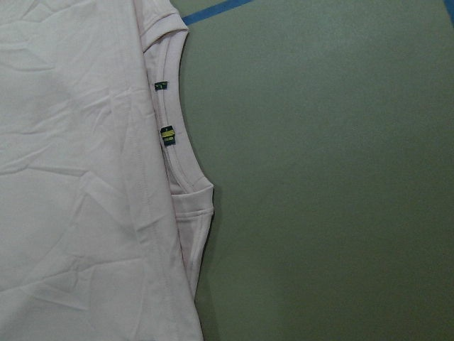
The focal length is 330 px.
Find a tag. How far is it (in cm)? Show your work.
Pixel: (167, 133)
Edges: (166, 127), (170, 144)
Span in pixels = sqrt((170 - 166)^2 + (144 - 127)^2) = 17 px
Real span ≈ 1.7 cm
Depth = focal length * real span / span in pixels = 330 * 1.7 / 17 = 33.0 cm
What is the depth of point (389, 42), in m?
0.267
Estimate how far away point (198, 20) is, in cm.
31.4
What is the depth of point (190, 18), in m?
0.317
